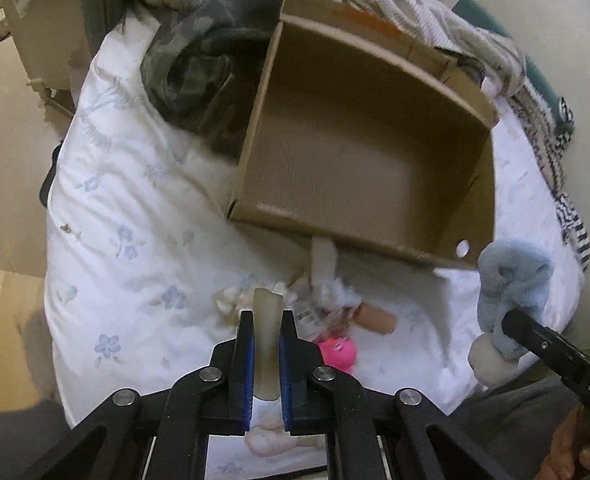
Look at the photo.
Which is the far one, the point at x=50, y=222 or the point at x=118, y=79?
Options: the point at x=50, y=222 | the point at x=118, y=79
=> the point at x=118, y=79
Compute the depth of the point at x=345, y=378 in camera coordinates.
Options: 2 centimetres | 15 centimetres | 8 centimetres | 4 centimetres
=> 8 centimetres
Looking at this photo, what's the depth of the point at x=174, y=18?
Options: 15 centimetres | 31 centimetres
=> 31 centimetres
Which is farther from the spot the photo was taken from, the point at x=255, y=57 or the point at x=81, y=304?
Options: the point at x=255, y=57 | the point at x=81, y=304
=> the point at x=255, y=57
